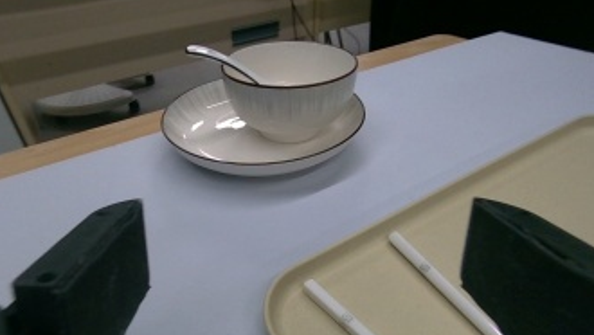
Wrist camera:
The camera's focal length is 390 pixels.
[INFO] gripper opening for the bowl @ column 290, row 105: 10 cm
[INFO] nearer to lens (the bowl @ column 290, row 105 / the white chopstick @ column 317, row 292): the white chopstick
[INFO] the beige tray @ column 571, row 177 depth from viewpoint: 30 cm
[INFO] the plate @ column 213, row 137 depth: 36 cm
